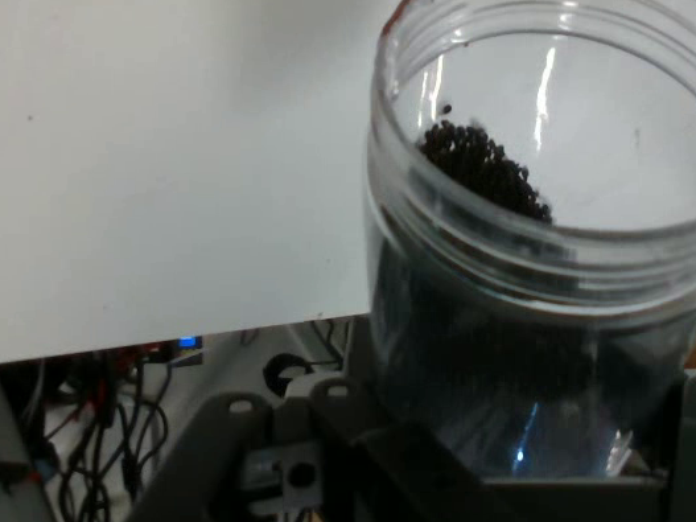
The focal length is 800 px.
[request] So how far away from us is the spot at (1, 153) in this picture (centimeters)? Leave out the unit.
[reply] 27
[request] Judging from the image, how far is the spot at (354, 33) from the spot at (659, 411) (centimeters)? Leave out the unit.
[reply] 22
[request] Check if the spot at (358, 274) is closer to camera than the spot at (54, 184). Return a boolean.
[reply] false
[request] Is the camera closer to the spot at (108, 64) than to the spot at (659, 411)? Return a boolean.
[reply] false
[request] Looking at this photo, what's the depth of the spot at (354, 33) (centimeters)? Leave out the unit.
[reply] 32
